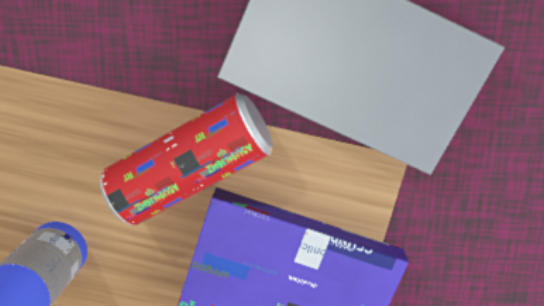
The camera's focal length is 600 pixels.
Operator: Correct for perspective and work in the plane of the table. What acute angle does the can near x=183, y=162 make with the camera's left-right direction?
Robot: Approx. 29 degrees.
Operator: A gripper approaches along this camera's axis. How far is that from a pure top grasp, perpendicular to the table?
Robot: Approx. 16 degrees.
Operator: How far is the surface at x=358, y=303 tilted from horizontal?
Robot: Approx. 0 degrees.
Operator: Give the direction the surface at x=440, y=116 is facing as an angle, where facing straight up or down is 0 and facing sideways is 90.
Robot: Approx. 0 degrees.
